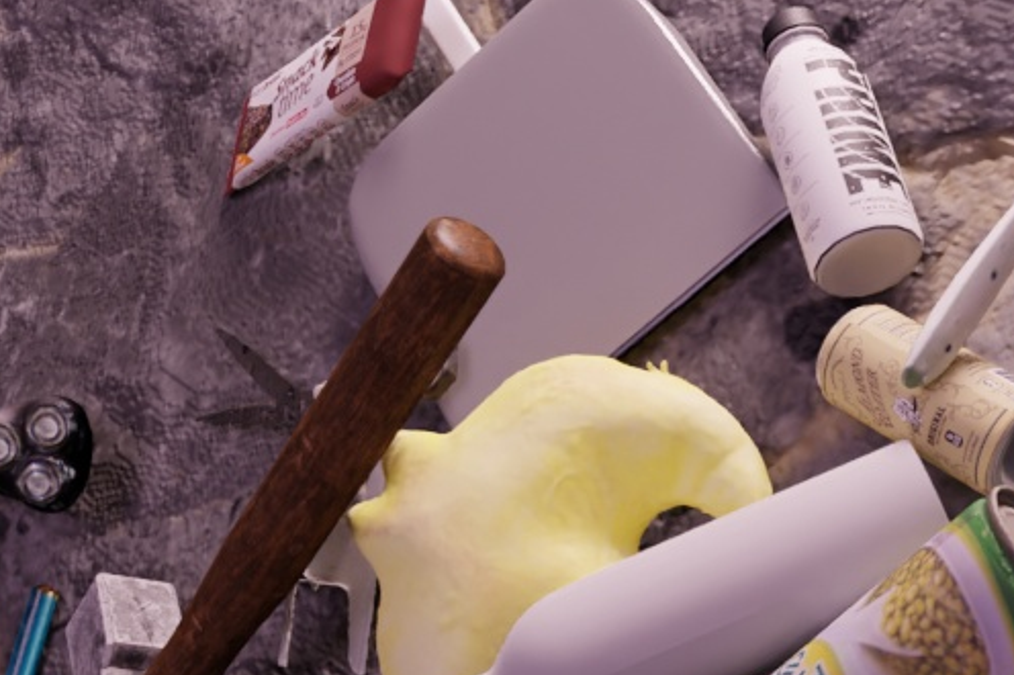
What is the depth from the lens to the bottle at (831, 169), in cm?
68.2
